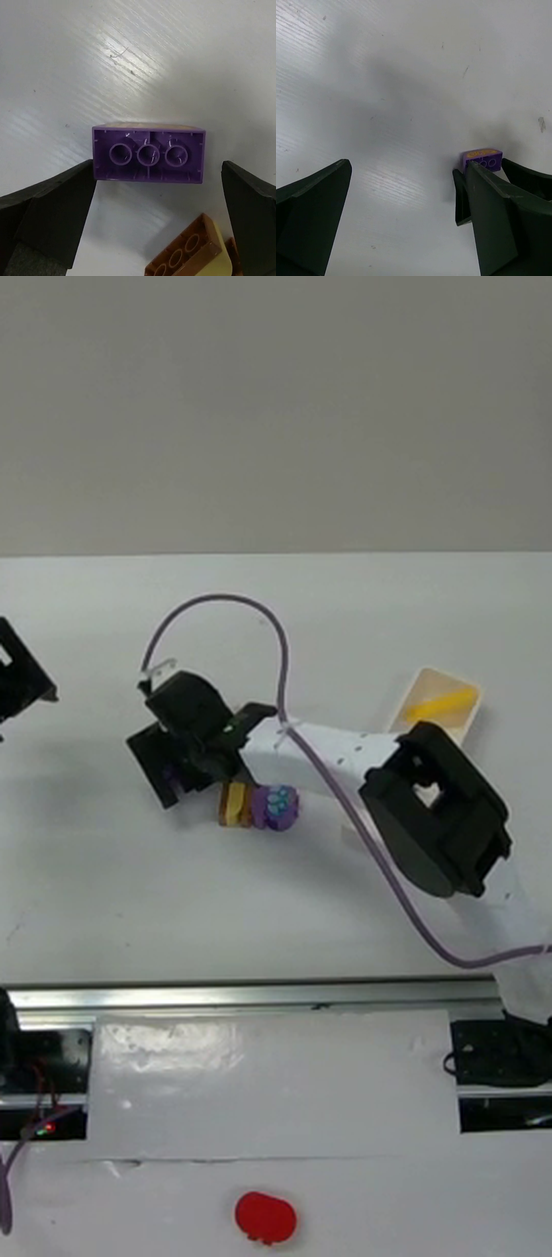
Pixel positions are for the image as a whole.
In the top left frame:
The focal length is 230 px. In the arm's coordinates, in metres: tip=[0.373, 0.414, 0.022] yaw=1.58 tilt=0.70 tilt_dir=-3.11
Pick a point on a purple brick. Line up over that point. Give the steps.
Purple brick: at (149, 154)
Where the gripper would land: (158, 165)
Gap right in the picture ≈ -0.004 m
Gap up in the picture ≈ 0.012 m
Picture right, in the arm's axes = (cos(yaw), sin(yaw)) = (cos(1.58), sin(1.58)) = (-0.009, 1.000)
Picture up, in the arm's axes = (-sin(yaw), cos(yaw)) = (-1.000, -0.009)
Move = gap right × picture right + gap up × picture up = -0.004 × (-0.009, 1.000) + 0.012 × (-1.000, -0.009) = (-0.012, -0.004) m
Goal = tip + move = (0.373, 0.414) + (-0.012, -0.004) = (0.361, 0.410) m
Length of the move = √((-0.012)² + (-0.004)²) = 0.013 m
Already lined up (within 0.02 m)? 0.013 < 0.02, so yes
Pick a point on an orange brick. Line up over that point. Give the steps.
Orange brick: at (188, 254)
Where the gripper would land: (158, 165)
Gap right in the picture ≈ 0.021 m
Gap up in the picture ≈ -0.054 m
Picture right, in the arm's axes = (cos(yaw), sin(yaw)) = (cos(1.58), sin(1.58)) = (-0.009, 1.000)
Picture up, in the arm's axes = (-sin(yaw), cos(yaw)) = (-1.000, -0.009)
Move = gap right × picture right + gap up × picture up = 0.021 × (-0.009, 1.000) + (-0.054) × (-1.000, -0.009) = (0.054, 0.021) m
Goal = tip + move = (0.373, 0.414) + (0.054, 0.021) = (0.427, 0.435) m
Length of the move = √(0.054² + 0.021²) = 0.058 m
Already lined up (within 0.02 m)? 0.058 ≥ 0.02, so no
